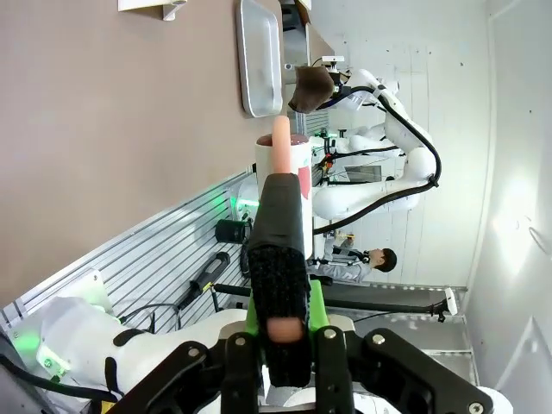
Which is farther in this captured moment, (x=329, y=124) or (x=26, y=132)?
(x=329, y=124)

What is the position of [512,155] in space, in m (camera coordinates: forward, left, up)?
(2.531, -2.369, 0.692)

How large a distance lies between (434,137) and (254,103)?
318.4 cm

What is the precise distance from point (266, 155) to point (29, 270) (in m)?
0.324

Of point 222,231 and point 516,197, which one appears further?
point 516,197

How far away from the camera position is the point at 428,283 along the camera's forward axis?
404.7 cm

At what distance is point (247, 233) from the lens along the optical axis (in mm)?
1047

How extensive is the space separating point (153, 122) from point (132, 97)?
0.064 metres

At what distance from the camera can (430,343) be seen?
3.144 metres

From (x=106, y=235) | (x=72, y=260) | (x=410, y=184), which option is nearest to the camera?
(x=72, y=260)

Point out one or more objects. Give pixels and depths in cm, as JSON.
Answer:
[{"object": "white mug", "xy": [286, 164], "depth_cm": 19.2}, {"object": "table", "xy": [103, 112], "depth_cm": 38.2}]

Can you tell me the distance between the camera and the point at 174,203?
57.7 cm

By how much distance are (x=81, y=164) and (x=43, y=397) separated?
39.0 cm

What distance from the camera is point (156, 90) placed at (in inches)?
19.06

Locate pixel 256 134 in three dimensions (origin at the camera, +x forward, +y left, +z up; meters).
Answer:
(0.923, 0.077, 0.272)

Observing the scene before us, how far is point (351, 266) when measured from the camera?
9.630 feet

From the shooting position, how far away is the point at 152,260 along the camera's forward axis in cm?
71.2

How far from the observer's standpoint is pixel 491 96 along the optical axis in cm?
282.1
